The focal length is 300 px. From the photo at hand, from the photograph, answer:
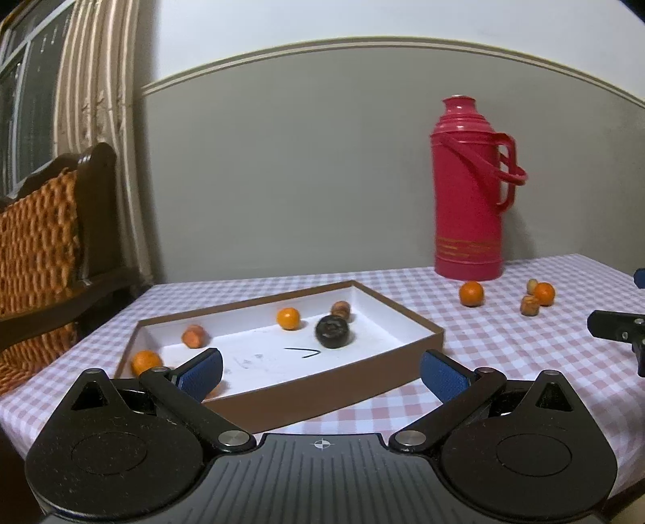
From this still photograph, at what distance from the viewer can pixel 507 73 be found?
0.527m

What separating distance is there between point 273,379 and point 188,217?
54.9cm

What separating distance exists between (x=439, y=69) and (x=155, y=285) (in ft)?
2.900

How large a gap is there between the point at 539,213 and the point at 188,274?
3.062 feet

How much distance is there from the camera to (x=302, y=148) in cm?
63.2

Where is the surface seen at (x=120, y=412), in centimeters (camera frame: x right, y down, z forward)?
(-5.4, 3.6, 6.0)

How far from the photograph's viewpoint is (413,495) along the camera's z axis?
0.043 meters

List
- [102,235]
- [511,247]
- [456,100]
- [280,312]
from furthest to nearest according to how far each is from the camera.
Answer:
1. [511,247]
2. [102,235]
3. [456,100]
4. [280,312]

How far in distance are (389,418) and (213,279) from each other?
61.6 cm

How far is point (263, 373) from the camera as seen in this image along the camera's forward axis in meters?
0.312

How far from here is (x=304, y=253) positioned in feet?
2.294

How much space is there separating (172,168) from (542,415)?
809 mm

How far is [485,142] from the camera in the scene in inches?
17.92

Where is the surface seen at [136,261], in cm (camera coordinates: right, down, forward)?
(-48.6, -4.2, 67.5)

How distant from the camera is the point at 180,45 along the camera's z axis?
57.9cm

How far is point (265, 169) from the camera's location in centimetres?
65.0

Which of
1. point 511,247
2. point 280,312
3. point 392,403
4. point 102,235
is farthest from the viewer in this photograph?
point 511,247

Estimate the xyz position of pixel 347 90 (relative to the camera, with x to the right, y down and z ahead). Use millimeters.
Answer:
(54, -421, 586)

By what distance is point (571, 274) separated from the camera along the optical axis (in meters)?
0.492

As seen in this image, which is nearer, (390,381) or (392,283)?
(390,381)

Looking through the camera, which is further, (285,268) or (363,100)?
(285,268)

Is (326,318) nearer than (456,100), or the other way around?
(326,318)
